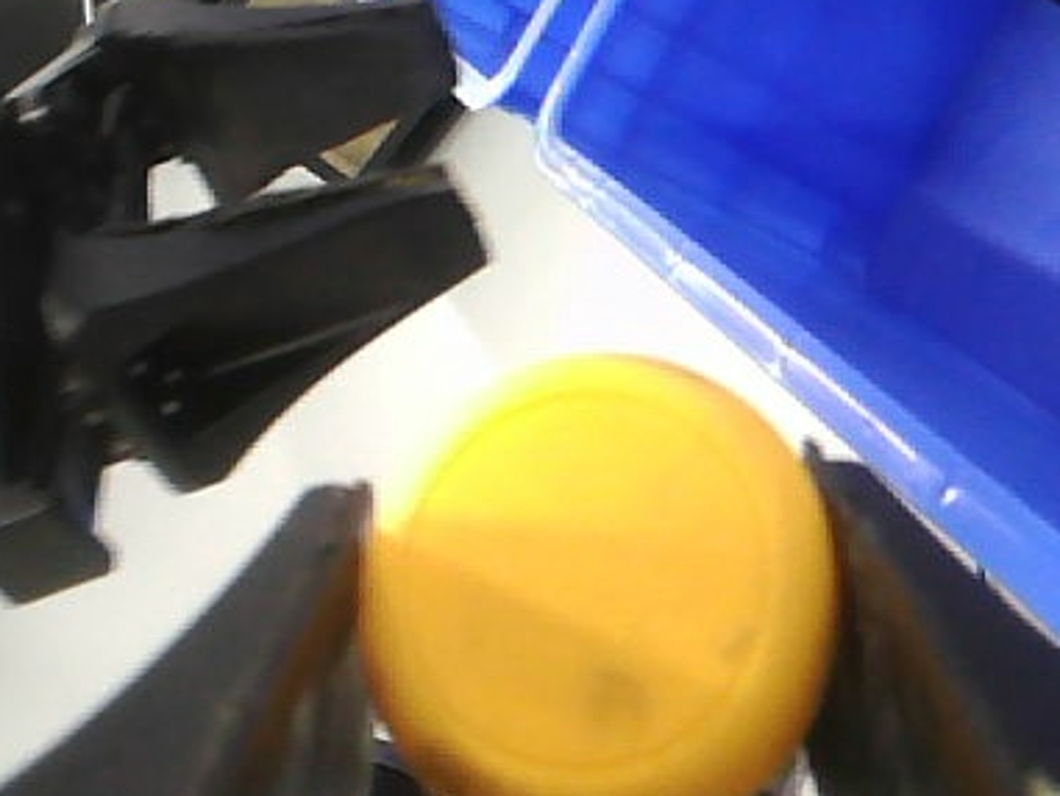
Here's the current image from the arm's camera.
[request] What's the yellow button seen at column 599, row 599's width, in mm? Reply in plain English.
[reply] The yellow button seen at column 599, row 599 measures 33 millimetres across.
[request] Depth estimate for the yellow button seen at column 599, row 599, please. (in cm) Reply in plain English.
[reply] The distance between the lens and the yellow button seen at column 599, row 599 is 10.2 centimetres.
